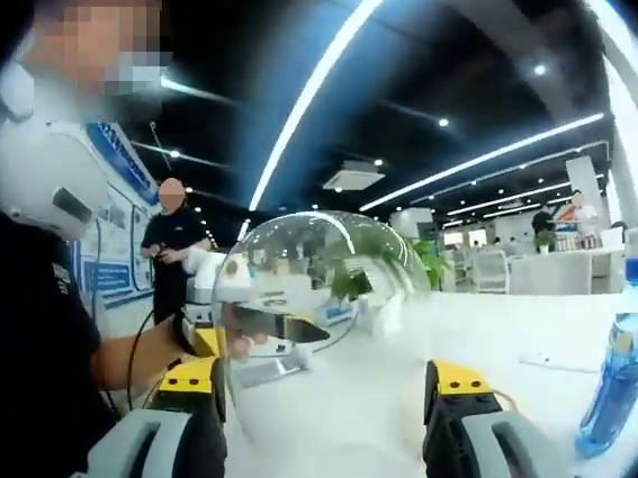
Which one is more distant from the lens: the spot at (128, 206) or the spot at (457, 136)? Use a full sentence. Of the two, the spot at (128, 206) and the spot at (457, 136), the farther is the spot at (457, 136).
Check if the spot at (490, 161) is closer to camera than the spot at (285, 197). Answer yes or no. yes
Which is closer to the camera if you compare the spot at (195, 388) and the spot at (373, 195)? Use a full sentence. Depth-wise, of the spot at (195, 388) and the spot at (373, 195), the nearer is the spot at (195, 388).
